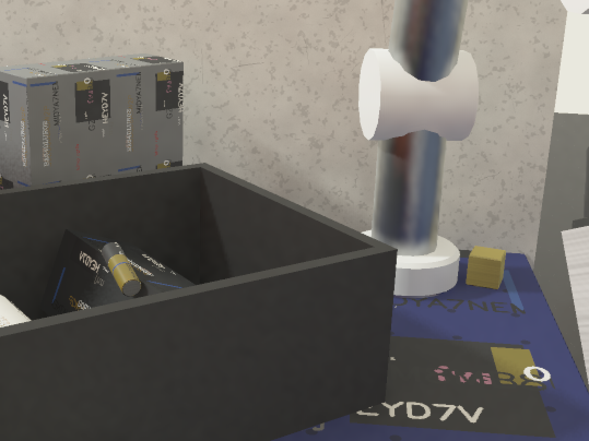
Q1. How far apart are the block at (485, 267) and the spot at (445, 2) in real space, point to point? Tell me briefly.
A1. Straight line: 26.1 cm.

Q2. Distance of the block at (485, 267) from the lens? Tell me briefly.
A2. That's 92.9 cm.

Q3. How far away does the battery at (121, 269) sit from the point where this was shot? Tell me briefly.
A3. 67.6 cm, roughly.

